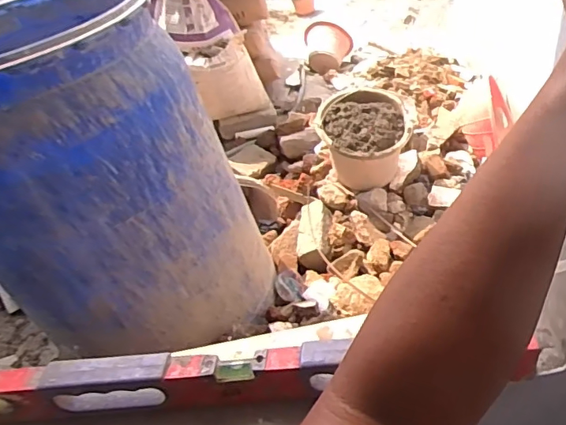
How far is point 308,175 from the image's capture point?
161.6 centimetres

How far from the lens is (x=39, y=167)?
763 mm

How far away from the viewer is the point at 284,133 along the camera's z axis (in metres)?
1.840

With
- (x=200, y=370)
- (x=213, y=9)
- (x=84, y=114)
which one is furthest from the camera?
(x=213, y=9)

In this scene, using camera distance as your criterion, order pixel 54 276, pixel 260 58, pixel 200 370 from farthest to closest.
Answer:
pixel 260 58, pixel 54 276, pixel 200 370

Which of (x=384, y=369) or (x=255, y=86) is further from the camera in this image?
(x=255, y=86)

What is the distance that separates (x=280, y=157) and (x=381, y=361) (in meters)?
1.589

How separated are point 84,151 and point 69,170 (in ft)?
0.107

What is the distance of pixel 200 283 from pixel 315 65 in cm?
163.4

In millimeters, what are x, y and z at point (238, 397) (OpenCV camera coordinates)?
(-37, 172, 496)

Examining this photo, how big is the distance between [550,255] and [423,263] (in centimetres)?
6.8

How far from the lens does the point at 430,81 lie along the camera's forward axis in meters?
2.016

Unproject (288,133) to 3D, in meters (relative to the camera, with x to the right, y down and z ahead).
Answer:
(0.029, -0.285, 1.841)

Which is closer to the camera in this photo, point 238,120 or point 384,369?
point 384,369

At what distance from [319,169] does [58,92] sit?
932 millimetres

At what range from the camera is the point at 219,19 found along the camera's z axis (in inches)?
70.09

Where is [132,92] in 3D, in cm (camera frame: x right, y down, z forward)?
(-22.3, -18.6, 82.5)

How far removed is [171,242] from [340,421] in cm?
71.3

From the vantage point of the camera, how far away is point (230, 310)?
108.8cm

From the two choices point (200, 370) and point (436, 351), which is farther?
point (200, 370)

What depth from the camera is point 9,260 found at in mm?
911

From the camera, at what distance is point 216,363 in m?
0.492

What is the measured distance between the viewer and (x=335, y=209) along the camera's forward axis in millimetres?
1383
